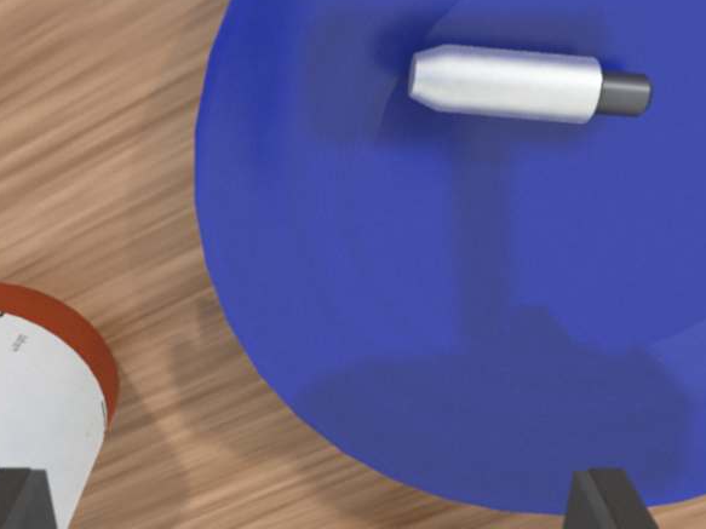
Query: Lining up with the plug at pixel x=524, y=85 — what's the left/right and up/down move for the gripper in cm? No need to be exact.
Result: 5 cm to the right and 5 cm up
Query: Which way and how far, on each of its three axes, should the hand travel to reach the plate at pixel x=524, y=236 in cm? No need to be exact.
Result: 6 cm to the right, 1 cm up and 9 cm forward
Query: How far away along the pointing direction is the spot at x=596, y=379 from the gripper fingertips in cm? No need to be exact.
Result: ~9 cm
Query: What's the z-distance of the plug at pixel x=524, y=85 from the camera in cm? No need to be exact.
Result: ~16 cm
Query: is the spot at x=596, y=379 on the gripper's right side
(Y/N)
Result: Y
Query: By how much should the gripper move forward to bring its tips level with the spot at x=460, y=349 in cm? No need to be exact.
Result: ~9 cm
